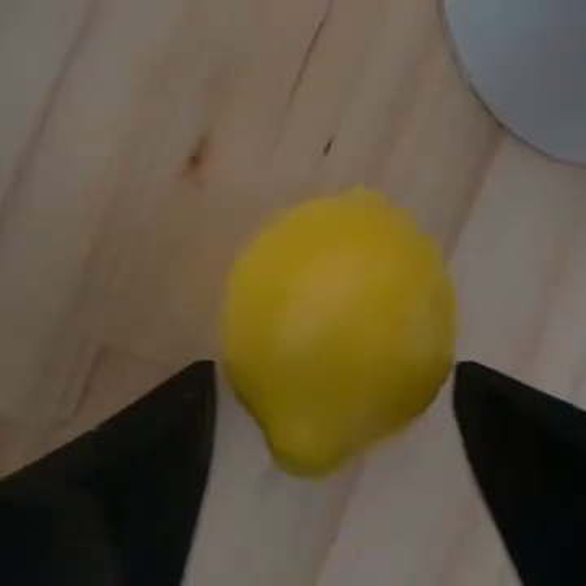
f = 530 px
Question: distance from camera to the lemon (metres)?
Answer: 0.094 m.

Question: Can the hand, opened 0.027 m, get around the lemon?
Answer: No.

